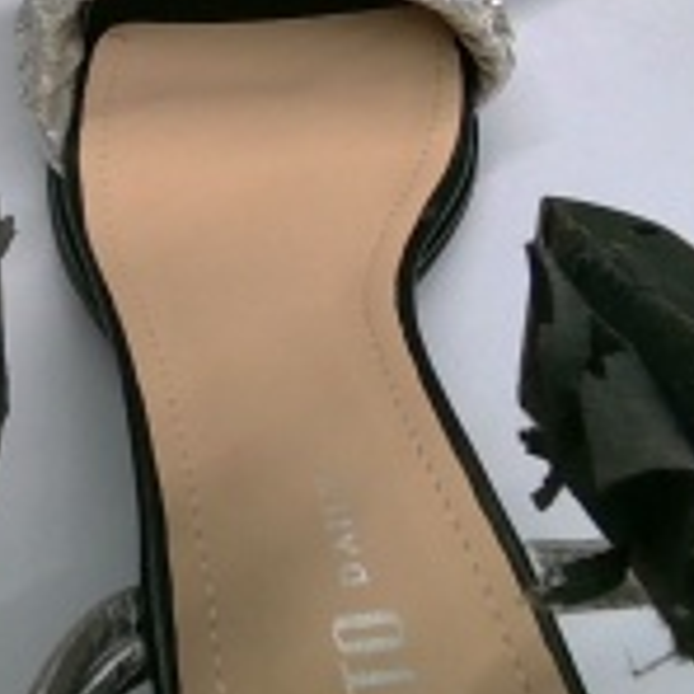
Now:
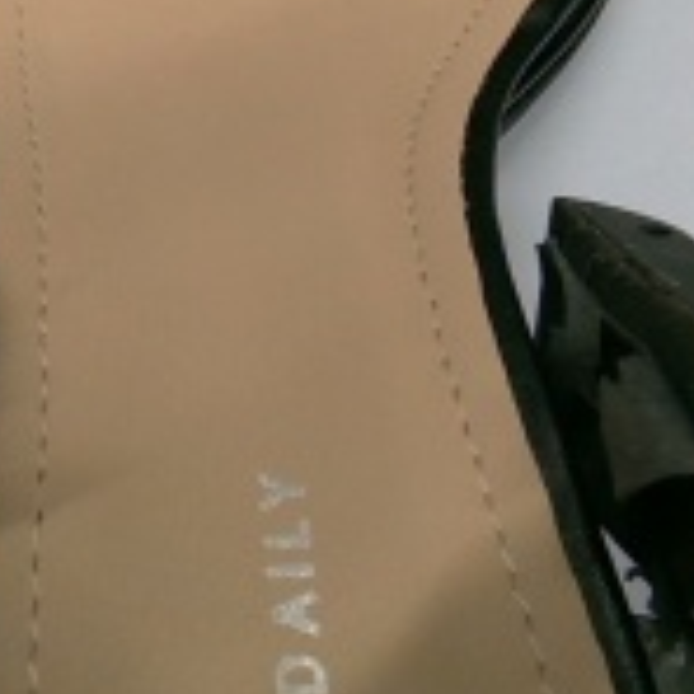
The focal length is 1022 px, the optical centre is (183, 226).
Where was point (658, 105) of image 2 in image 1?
[509, 265]
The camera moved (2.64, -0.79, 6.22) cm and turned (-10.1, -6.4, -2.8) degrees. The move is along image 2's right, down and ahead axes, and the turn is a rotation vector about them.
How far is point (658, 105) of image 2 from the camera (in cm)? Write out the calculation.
In image 1: (509, 265)
Lens distortion: small
Corrected for the turn = (509, 265) rotated by (10.1, 6.4, 2.8) degrees = (645, 101)
Disparity in x = 645 - 658 = -13 px
Pixels from centre = 645 - 183 = 462 px
Depth = (focal length * move right - pixels from centre * move ahead) / disparity = (1022 * 2.64 - 462 * 6.22) / (-13) = (2698.08 - 2873.64) / (-13) = -175.56 / (-13) = 13.5 cm
